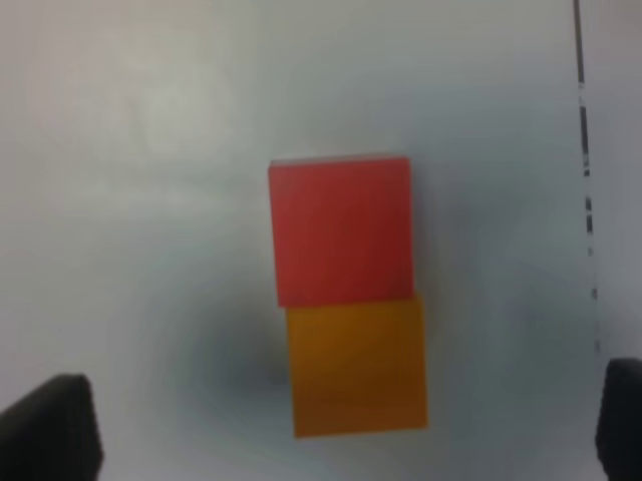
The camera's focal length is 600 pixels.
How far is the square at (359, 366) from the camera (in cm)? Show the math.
Physical size ≈ 3.9 cm
Edge pixels: (290, 372), (424, 362)
Apparent size = √((424 − 290)² + (372 − 362)²) = 134 px
Depth = focal length × physical size / apparent size = 600 × 3.9 / 134 = 17.5 cm
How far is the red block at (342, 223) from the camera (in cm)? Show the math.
Physical size ≈ 4.1 cm
Edge pixels: (338, 159), (348, 303)
Apparent size = √((348 − 338)² + (303 − 159)²) = 144 px
Depth = focal length × physical size / apparent size = 600 × 4.1 / 144 = 17.1 cm
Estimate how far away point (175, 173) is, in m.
0.205
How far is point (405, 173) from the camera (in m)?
0.173
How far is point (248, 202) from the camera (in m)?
0.209
